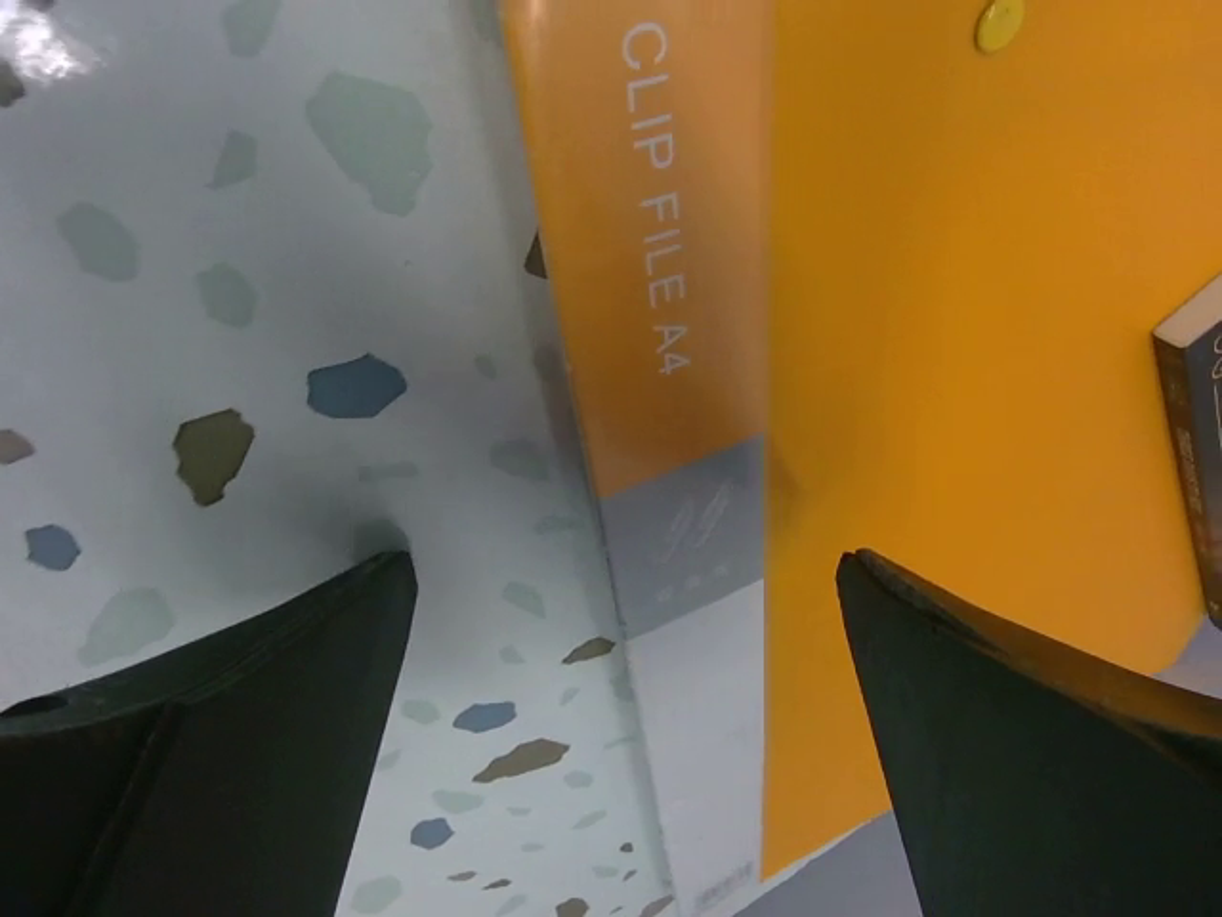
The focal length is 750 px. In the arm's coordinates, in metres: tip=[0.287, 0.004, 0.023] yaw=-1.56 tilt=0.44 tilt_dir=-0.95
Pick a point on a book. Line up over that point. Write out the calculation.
Book: at (1190, 333)
Where the gripper would land: (610, 545)
Error right in the image: about 0.153 m
Error up in the image: about 0.021 m
Image right, in the arm's axes = (cos(yaw), sin(yaw)) = (cos(-1.56), sin(-1.56)) = (0.011, -1.000)
Image up, in the arm's axes = (-sin(yaw), cos(yaw)) = (1.000, 0.011)
Move = error right * image right + error up * image up = 0.153 * (0.011, -1.000) + 0.021 * (1.000, 0.011) = (0.023, -0.153) m
Goal = tip + move = (0.287, 0.004) + (0.023, -0.153) = (0.310, -0.149) m
Length of the move = sqrt(0.023^2 + (-0.153)^2) = 0.155 m
Lined up before the move (within 0.02 m)? 0.155 >= 0.02, so no
